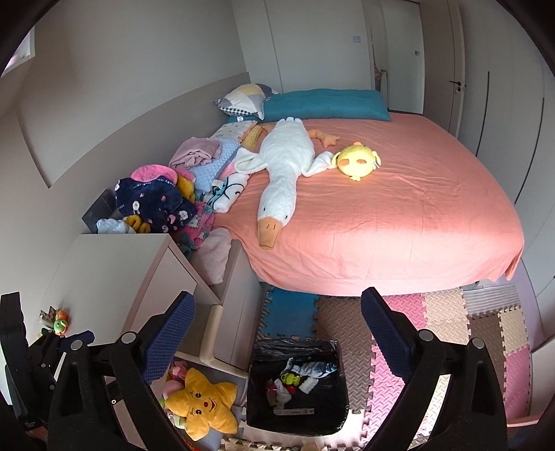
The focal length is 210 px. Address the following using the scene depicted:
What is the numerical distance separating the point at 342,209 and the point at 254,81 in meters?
2.432

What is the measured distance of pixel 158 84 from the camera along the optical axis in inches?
32.67

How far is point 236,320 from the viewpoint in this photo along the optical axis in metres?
0.754

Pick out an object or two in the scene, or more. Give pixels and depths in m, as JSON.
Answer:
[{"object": "trash", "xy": [298, 380], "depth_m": 0.737}]

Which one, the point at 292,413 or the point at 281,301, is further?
the point at 281,301

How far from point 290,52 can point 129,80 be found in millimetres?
2153

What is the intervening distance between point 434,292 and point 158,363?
124.3 cm

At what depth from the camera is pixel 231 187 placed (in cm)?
89.8

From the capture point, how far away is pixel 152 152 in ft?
2.892

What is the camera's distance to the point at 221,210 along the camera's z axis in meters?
0.842

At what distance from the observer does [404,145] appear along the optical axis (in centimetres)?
108.2

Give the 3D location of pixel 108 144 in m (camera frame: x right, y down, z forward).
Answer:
(-0.699, -0.368, 0.613)

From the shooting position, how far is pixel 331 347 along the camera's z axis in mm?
672

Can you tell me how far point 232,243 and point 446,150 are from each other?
4.705ft

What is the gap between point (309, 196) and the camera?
2.808ft

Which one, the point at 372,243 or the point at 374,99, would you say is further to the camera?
the point at 374,99

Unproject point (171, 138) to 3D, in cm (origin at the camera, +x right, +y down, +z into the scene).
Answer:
(-60.4, -53.7, 101.3)

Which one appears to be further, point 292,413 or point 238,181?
point 238,181
